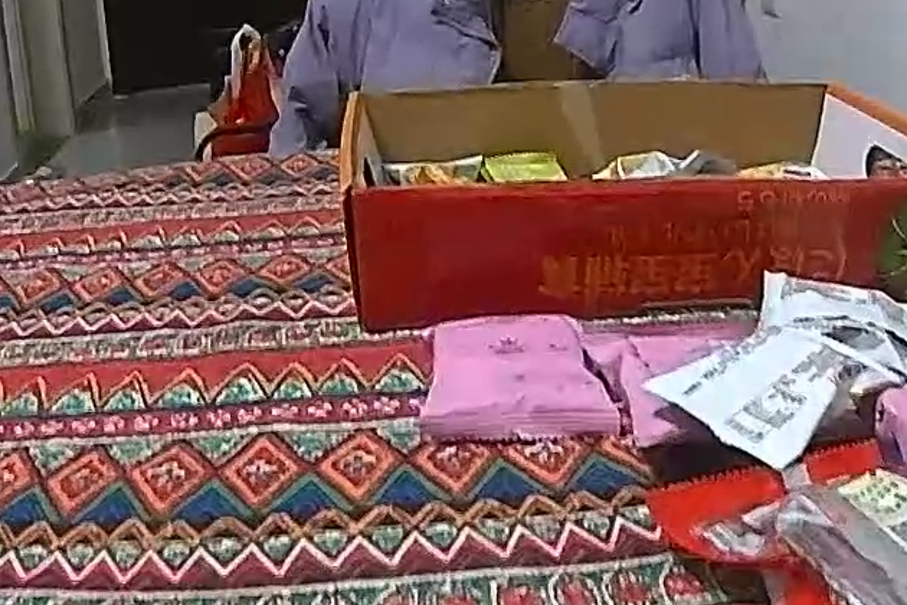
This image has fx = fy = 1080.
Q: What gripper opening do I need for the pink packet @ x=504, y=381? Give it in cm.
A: 6.5 cm
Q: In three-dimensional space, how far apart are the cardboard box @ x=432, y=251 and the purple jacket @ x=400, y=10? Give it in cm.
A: 93.6 cm
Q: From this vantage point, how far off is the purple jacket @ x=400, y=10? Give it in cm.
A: 131.5 cm
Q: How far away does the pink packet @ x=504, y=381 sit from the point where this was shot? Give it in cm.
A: 41.7 cm
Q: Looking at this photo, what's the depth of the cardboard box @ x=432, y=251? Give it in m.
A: 0.485 m
